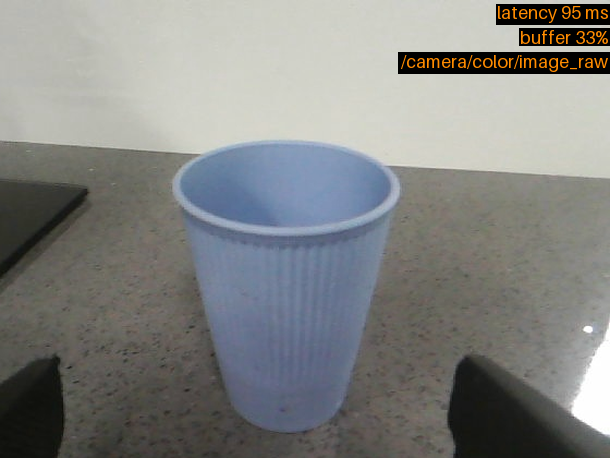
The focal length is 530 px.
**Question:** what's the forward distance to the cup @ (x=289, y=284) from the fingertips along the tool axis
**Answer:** Around 2.3 in to go.

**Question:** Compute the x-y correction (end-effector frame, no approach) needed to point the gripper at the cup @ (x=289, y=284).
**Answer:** 0.3 in to the right and 0.0 in up, roughly.

